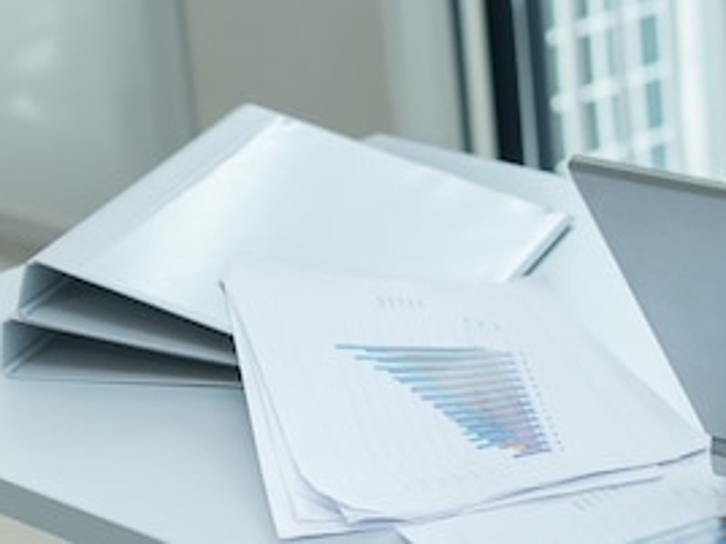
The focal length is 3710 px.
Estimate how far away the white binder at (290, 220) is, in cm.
196.5
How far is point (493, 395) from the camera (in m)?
1.79
